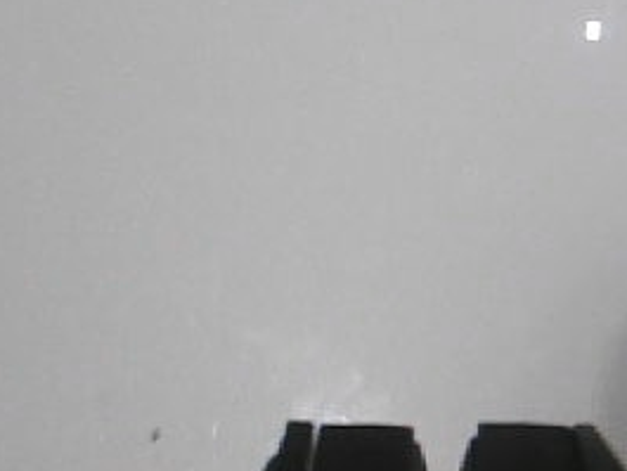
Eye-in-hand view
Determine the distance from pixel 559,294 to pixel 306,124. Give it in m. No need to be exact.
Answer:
0.13 metres.
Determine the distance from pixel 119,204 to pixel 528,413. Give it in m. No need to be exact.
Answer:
0.18 metres.
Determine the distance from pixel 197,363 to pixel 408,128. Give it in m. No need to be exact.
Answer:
0.14 metres.
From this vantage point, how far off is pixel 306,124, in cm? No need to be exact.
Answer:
49 centimetres.
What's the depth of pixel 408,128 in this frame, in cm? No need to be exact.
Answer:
49 centimetres.
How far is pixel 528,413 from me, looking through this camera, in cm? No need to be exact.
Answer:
39 centimetres.
